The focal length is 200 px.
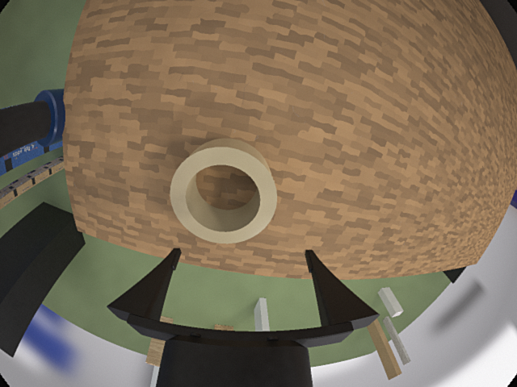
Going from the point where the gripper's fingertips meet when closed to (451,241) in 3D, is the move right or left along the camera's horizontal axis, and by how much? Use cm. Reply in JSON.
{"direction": "right", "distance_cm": 55.1}

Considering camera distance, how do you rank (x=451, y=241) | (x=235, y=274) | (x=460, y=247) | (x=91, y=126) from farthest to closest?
(x=235, y=274) > (x=460, y=247) > (x=451, y=241) > (x=91, y=126)

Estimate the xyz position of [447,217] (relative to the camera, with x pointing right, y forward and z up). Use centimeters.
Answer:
(43.7, 30.2, -5.5)

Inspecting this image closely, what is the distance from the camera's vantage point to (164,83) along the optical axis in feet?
0.58

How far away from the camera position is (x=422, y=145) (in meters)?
0.23

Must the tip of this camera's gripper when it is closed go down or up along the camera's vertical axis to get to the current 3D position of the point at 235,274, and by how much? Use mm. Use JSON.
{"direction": "down", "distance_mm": 598}

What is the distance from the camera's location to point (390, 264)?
33.9 centimetres

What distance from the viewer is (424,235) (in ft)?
1.03

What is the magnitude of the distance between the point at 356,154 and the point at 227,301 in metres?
1.79

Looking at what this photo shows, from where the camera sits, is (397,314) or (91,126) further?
(397,314)

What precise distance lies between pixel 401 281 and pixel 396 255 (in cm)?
229.1

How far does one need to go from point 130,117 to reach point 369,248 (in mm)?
422

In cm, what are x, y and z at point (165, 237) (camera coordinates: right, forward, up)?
(-13.9, 26.7, -6.6)

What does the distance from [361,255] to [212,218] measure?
0.885 ft

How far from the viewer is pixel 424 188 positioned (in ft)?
0.86

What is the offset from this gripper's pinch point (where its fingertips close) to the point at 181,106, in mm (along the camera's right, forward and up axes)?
(-75, 63, 137)

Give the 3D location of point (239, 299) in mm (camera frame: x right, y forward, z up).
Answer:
(-173, 1605, -969)

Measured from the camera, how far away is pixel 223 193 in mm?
242

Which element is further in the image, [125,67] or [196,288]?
[196,288]

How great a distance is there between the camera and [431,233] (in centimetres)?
31.5

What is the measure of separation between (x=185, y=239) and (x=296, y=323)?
2264 mm

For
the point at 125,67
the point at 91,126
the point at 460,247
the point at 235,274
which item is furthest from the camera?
the point at 235,274

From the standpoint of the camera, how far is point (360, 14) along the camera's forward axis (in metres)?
0.15

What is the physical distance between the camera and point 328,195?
0.829 ft

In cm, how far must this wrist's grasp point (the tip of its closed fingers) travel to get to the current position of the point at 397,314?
238.8

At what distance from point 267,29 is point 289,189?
0.20 metres
